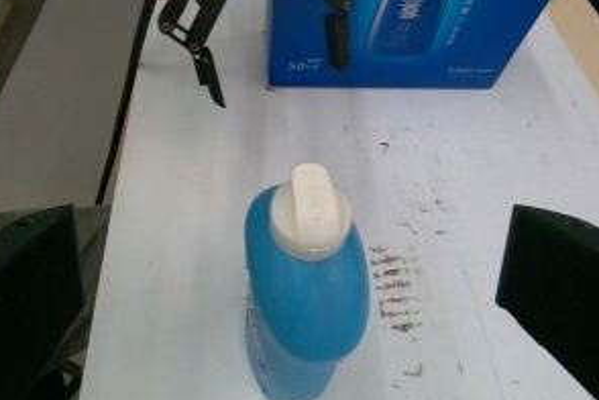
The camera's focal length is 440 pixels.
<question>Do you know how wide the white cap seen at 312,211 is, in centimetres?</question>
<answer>3.3 centimetres</answer>
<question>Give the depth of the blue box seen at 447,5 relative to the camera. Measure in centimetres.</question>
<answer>39.6 centimetres</answer>
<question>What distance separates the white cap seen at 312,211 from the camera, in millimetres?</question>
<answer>167 millimetres</answer>
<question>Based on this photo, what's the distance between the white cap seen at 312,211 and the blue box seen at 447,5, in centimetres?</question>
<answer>32.7 centimetres</answer>
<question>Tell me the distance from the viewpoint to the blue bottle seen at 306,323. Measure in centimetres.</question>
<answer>18.3 centimetres</answer>
